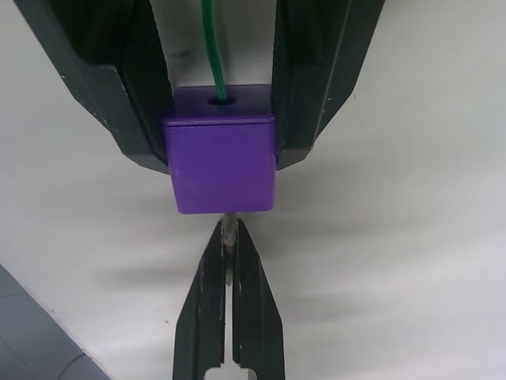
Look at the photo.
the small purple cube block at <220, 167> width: 27 millimetres
